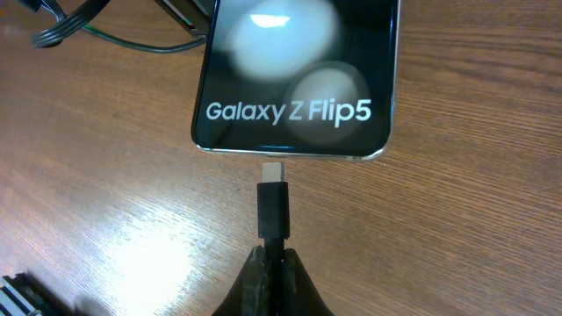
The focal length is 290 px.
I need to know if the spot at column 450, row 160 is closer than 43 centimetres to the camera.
Yes

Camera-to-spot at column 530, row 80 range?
18.1 centimetres

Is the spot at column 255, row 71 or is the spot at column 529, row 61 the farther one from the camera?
The spot at column 529, row 61

